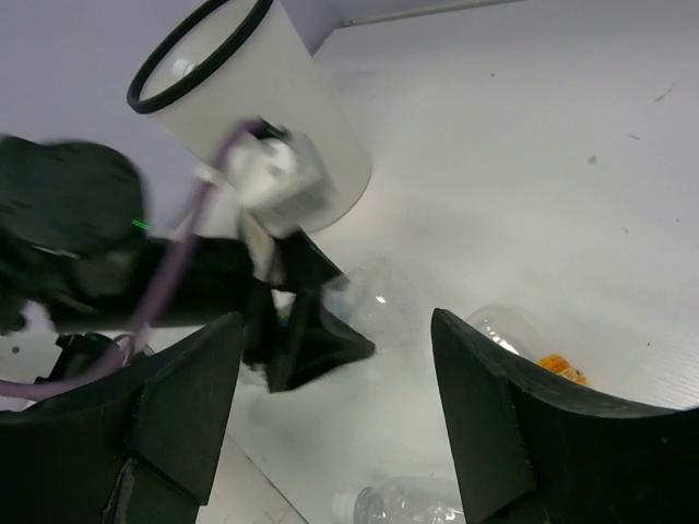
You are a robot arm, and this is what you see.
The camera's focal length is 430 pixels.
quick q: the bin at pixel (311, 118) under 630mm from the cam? Yes
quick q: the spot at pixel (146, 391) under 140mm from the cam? Yes
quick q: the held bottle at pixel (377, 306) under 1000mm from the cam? Yes
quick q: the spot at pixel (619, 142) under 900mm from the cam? Yes
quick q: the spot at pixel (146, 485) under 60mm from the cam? No
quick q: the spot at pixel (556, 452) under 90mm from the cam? Yes
